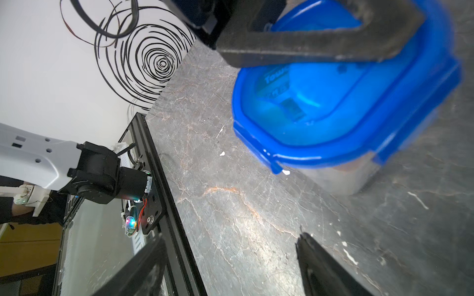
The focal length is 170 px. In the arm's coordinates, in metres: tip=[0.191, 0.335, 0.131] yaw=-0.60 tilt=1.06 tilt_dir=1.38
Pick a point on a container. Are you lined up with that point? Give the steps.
Container: at (325, 119)
Spot straight below the gripper: (298, 239)
Gap right in the image ~ 0.061 m
Gap up in the image ~ 0.042 m
Image right, in the arm's axes = (cos(yaw), sin(yaw)) = (cos(-0.60), sin(-0.60)) = (0.825, -0.565)
Image up, in the arm's axes = (-sin(yaw), cos(yaw)) = (0.565, 0.825)
Move = gap right * image right + gap up * image up = 0.061 * (0.825, -0.565) + 0.042 * (0.565, 0.825) = (0.074, 0.000) m
New position = tip + move = (0.191, 0.335) + (0.074, 0.000) = (0.265, 0.335) m
Length of the move = sqrt(0.074**2 + 0.000**2) = 0.074 m
Lined up (within 0.02 m)? 0.074 >= 0.02, so no
